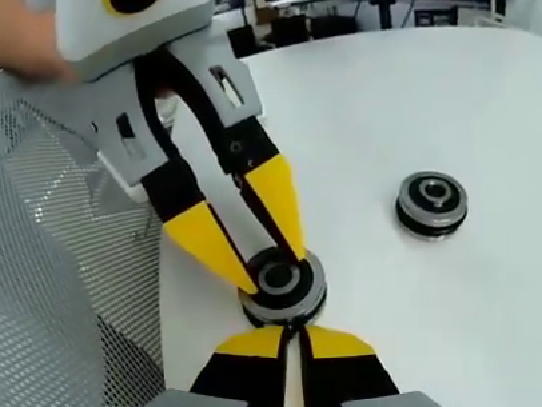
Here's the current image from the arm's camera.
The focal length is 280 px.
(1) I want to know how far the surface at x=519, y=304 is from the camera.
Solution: Approx. 9.3 cm
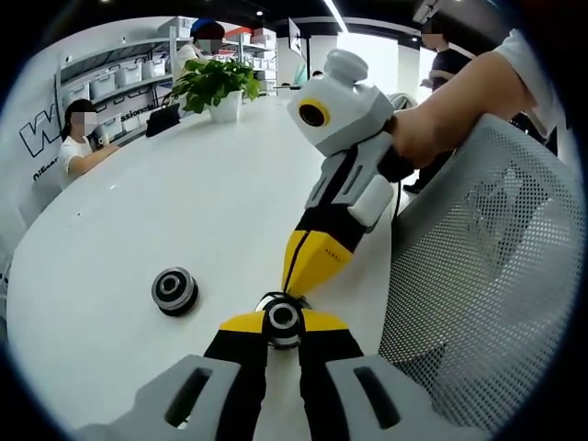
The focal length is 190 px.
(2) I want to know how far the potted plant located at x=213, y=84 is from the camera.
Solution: Approx. 52.7 cm
